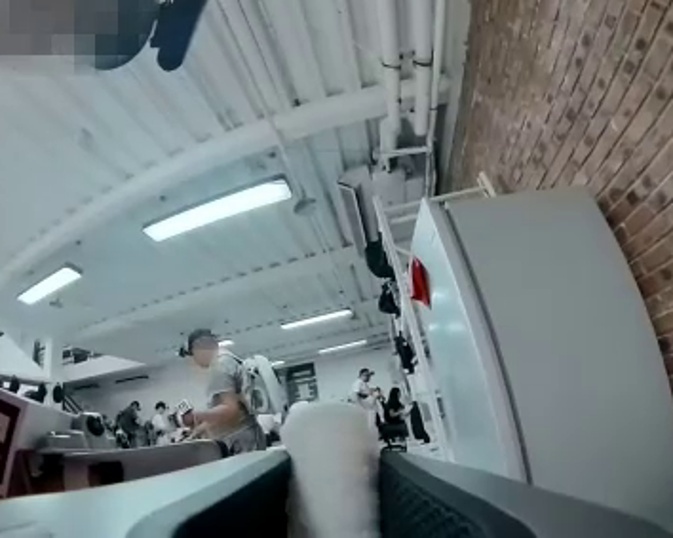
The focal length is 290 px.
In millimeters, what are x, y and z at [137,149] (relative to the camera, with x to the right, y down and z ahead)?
(-1427, -913, 1828)

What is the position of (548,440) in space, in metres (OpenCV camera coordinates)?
(0.469, 0.357, 0.471)

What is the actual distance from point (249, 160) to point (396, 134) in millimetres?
1120

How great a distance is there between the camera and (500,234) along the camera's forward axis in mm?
705

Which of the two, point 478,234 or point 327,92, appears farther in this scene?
point 327,92

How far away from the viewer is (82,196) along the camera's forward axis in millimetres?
1963

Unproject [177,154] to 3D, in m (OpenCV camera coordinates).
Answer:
(-1.149, -0.863, 1.938)

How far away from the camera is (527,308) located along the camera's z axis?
609mm

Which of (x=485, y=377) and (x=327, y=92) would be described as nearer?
(x=485, y=377)

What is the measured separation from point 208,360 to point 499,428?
1.703 meters

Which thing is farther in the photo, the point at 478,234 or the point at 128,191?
the point at 128,191

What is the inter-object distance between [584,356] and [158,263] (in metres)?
3.588

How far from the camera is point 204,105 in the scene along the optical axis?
1.724 meters

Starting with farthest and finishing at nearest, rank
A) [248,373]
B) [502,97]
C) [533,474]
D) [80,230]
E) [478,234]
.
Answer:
1. [80,230]
2. [248,373]
3. [502,97]
4. [478,234]
5. [533,474]

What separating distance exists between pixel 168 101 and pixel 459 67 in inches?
69.45

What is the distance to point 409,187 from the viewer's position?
89.75 inches

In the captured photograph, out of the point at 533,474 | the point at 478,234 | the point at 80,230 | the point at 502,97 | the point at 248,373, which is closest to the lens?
the point at 533,474

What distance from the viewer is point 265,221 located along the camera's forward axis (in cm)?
283.6

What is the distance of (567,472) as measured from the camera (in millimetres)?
429

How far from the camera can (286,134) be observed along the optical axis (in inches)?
72.74

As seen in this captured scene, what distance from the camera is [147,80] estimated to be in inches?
57.48

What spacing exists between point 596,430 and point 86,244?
12.239 ft

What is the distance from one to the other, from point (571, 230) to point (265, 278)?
3266mm
